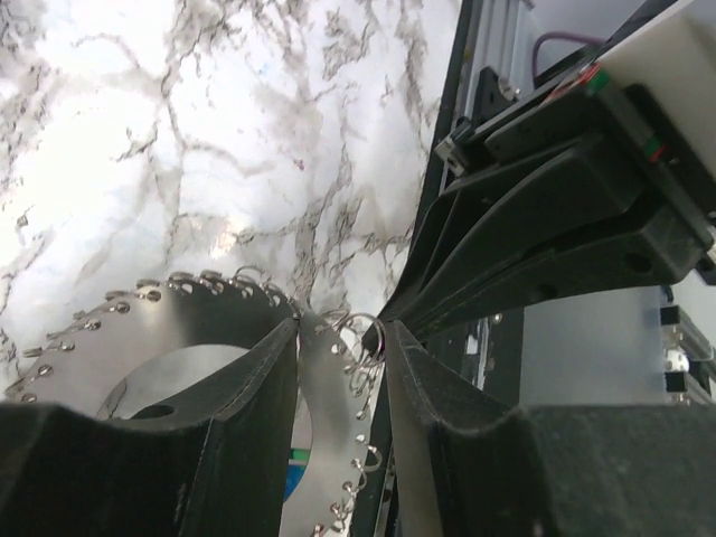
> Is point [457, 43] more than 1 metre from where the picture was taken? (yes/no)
no
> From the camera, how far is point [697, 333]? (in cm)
Point [697, 333] sits 72.8 centimetres from the camera.
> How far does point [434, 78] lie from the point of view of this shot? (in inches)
Point [434, 78] sits 16.5 inches from the camera.
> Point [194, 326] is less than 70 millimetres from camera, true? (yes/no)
no
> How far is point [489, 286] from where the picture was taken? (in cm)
Measured from the camera, point [489, 286] is 15.8 centimetres away.
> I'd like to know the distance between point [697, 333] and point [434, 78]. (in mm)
Point [697, 333] and point [434, 78] are 651 millimetres apart.
